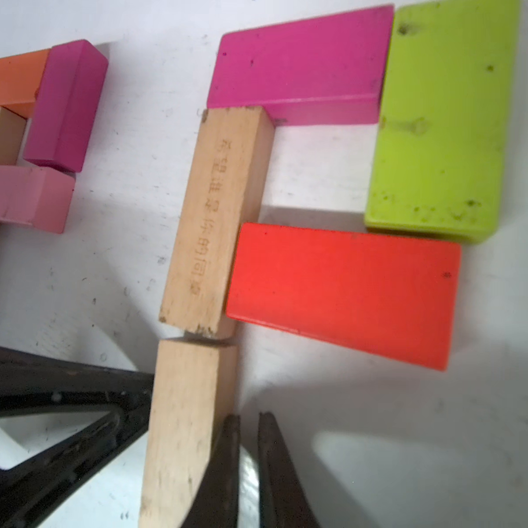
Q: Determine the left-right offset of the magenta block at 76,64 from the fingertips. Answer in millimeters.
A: 87 millimeters to the left
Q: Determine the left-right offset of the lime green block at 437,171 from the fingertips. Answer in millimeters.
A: 49 millimeters to the right
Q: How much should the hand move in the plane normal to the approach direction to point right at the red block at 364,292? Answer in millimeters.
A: 31 millimeters to the right, 45 millimeters up
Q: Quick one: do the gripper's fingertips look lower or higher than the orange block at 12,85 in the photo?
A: lower
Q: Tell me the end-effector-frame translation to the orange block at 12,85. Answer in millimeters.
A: 139 millimeters to the left, 96 millimeters up, 131 millimeters forward
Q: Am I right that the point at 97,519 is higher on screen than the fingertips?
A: no
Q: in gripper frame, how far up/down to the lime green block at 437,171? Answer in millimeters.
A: 73 millimeters up
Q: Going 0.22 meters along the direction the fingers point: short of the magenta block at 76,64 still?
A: no
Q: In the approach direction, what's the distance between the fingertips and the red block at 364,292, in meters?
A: about 0.006 meters
